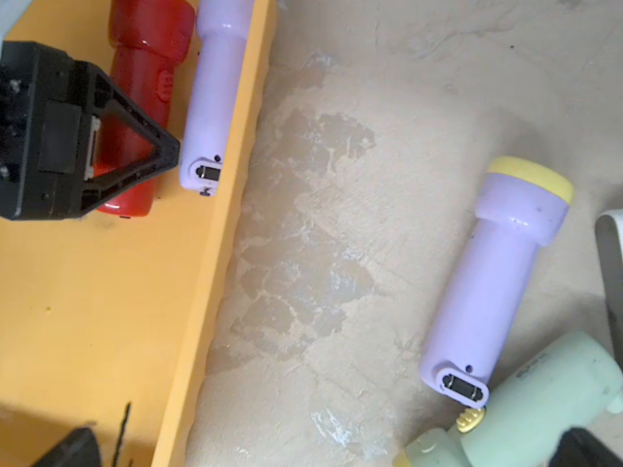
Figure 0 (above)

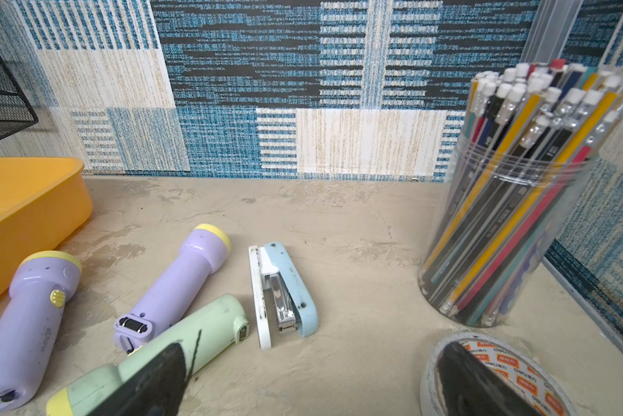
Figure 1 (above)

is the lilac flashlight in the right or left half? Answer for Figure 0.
right
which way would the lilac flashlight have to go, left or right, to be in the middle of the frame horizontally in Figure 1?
right
